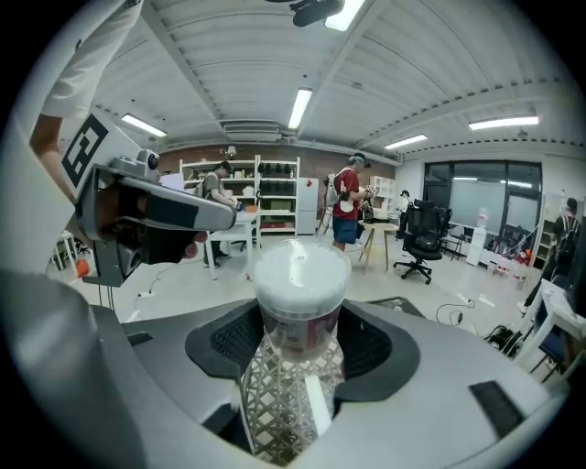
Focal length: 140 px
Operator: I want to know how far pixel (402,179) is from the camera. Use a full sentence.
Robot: Pixel (402,179) sits 406.3 cm from the camera.
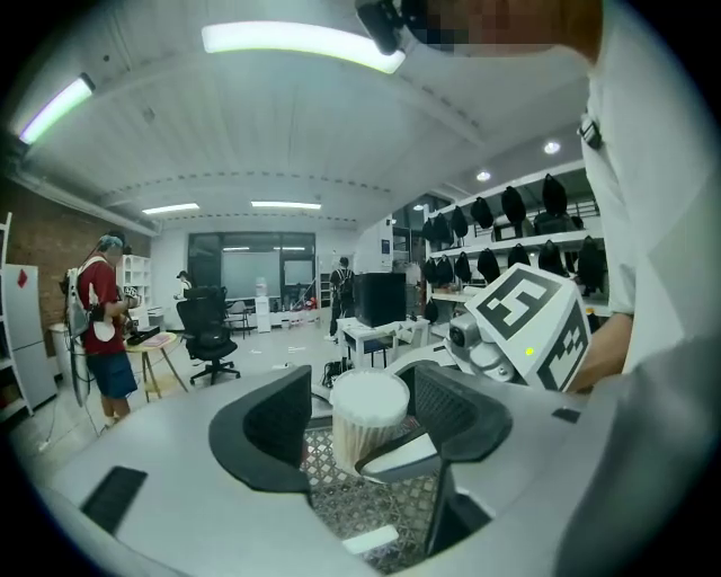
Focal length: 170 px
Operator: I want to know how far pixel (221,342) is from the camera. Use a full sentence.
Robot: Pixel (221,342) sits 165.0 cm from the camera.
